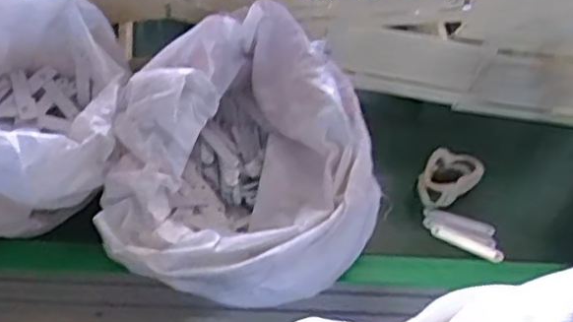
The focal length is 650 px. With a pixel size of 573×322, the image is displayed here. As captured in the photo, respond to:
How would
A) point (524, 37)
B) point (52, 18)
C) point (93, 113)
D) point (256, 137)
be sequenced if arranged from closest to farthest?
point (93, 113)
point (52, 18)
point (256, 137)
point (524, 37)

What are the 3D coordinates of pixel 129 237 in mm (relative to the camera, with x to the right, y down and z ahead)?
(-161, 79, 648)

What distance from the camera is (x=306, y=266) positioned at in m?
0.688

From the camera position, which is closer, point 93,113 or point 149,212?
point 149,212

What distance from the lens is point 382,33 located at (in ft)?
3.199

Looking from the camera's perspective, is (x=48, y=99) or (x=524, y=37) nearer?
(x=48, y=99)

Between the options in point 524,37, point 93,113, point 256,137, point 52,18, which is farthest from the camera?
point 524,37

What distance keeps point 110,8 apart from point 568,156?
0.789 meters

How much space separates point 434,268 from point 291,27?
13.99 inches

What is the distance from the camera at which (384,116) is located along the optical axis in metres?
1.100

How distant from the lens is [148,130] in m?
0.678

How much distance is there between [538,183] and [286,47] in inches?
22.20

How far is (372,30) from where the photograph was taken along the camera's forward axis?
3.182 feet

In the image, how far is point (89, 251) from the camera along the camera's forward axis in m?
0.719

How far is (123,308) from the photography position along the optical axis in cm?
76.5

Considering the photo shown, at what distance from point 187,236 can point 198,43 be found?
26.0 centimetres

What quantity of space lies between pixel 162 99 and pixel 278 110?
21.2 cm

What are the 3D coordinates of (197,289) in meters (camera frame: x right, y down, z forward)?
(-0.092, 0.131, 0.660)

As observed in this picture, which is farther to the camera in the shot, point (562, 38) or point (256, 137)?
point (562, 38)

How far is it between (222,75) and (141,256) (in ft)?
1.105

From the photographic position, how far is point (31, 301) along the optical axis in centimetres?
73.6

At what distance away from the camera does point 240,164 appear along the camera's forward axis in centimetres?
84.8

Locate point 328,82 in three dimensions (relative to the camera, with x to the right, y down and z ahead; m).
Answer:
(0.049, -0.097, 0.813)
